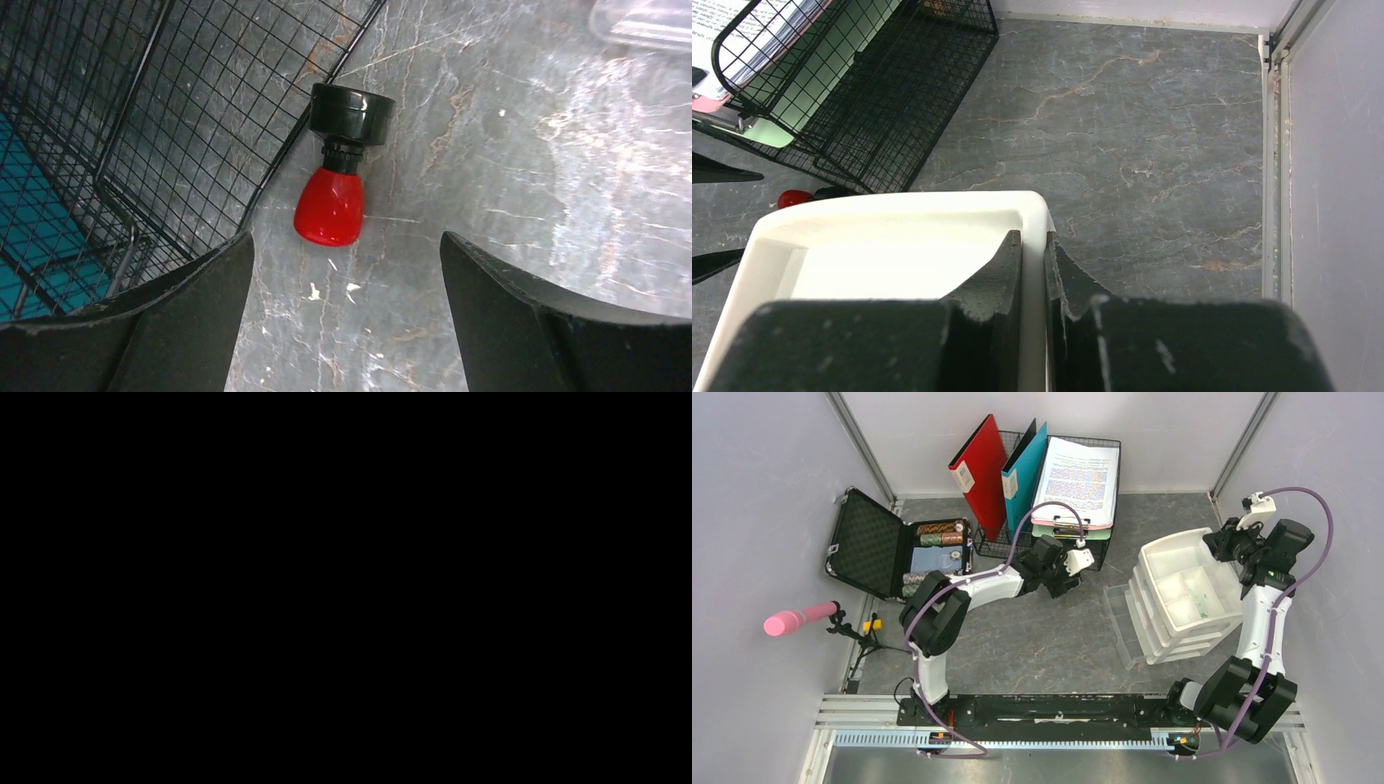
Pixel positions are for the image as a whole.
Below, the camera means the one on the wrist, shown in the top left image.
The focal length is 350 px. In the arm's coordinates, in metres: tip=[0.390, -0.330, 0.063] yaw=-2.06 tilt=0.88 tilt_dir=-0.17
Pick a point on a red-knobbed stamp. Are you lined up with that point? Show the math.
Red-knobbed stamp: pixel (330, 205)
Spot straight below the gripper: (379, 225)
Gap right in the image ≈ -0.016 m
Gap up in the image ≈ 0.013 m
Image right, in the arm's axes = (cos(yaw), sin(yaw)) = (cos(-2.06), sin(-2.06)) = (-0.470, -0.883)
Image up, in the arm's axes = (-sin(yaw), cos(yaw)) = (0.883, -0.470)
Move = gap right × image right + gap up × image up = -0.016 × (-0.470, -0.883) + 0.013 × (0.883, -0.470) = (0.019, 0.008) m
New position = tip + move = (0.390, -0.330) + (0.019, 0.008) = (0.409, -0.322) m
Distance to move = √(0.019² + 0.008²) = 0.021 m
Lined up (within 0.02 m)? 0.021 ≥ 0.02, so no
